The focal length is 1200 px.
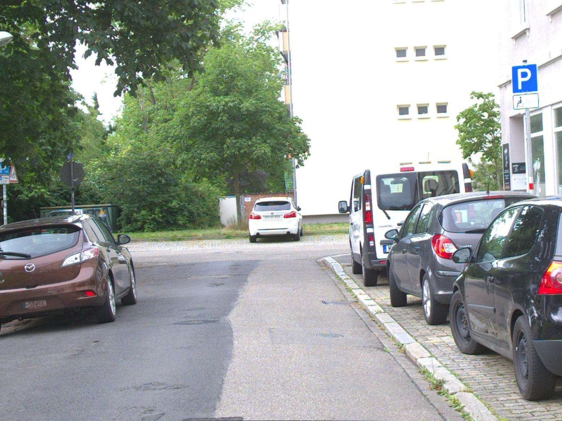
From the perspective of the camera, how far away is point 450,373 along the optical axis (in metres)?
10.3

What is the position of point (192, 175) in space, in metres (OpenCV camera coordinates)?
(-4.15, -1.64, 56.60)

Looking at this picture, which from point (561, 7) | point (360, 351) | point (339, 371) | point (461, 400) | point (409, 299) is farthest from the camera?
point (561, 7)

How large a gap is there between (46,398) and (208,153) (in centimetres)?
3710

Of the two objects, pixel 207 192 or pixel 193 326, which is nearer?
pixel 193 326

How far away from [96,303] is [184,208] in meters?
40.7

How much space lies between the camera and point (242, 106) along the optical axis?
46290 mm

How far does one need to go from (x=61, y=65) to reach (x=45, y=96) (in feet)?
4.36

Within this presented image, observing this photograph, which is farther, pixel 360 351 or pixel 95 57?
pixel 95 57

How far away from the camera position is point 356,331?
13964 mm

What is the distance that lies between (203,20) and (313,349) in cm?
1648

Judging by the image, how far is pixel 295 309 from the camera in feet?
54.3

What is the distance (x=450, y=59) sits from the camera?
5741cm

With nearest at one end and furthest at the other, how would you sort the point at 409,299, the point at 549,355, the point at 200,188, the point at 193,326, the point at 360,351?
the point at 549,355
the point at 360,351
the point at 193,326
the point at 409,299
the point at 200,188

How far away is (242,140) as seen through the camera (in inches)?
1820

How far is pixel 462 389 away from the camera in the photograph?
9.44 meters

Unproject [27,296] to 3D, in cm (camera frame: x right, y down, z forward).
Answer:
(-312, 105, 1480)

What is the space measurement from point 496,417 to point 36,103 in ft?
59.0

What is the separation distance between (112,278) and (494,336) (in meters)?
5.35

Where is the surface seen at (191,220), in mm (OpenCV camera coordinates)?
(-4108, 464, 55402)

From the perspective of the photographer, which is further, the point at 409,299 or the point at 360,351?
the point at 409,299

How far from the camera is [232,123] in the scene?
46424mm

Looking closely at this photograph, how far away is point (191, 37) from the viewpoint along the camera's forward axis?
988 inches
